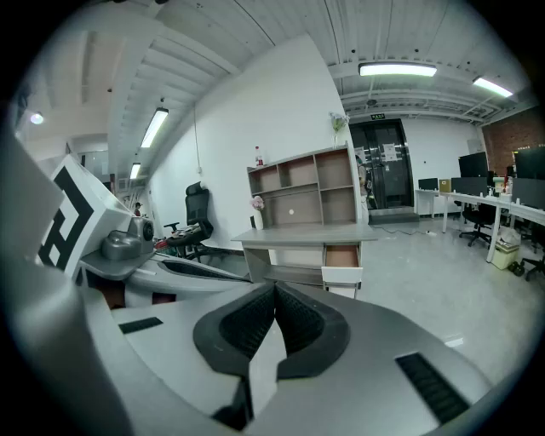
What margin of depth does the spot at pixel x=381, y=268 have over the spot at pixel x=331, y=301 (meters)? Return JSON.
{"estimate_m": 1.13}
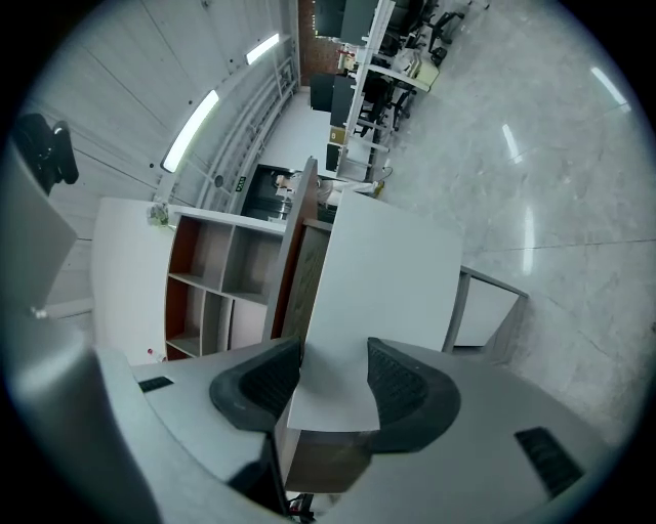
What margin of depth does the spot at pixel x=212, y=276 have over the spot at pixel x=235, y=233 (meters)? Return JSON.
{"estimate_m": 0.10}
